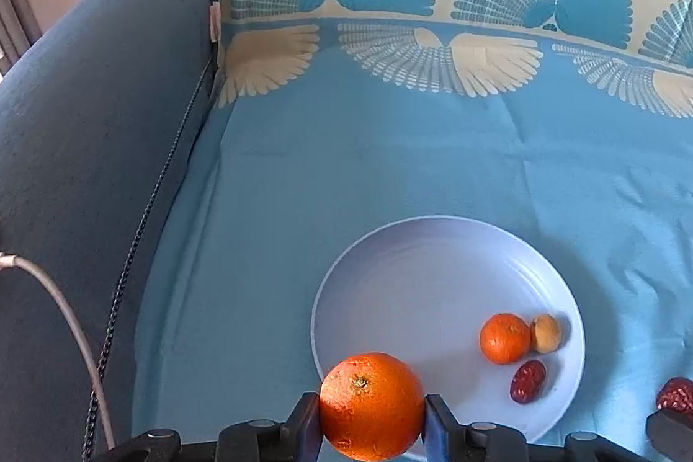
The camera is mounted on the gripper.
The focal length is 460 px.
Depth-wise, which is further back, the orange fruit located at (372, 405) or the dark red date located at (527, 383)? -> the dark red date
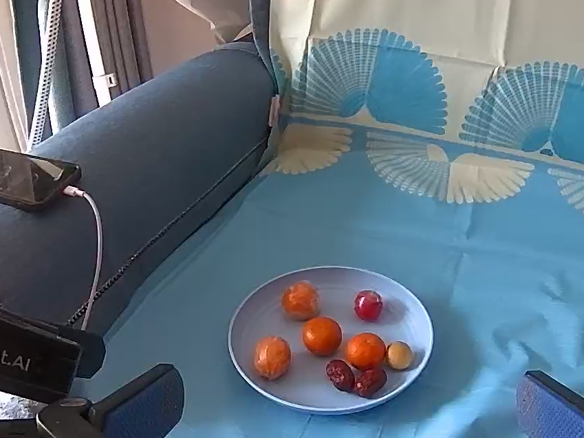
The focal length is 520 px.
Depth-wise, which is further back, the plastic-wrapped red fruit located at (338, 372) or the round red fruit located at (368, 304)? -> the round red fruit
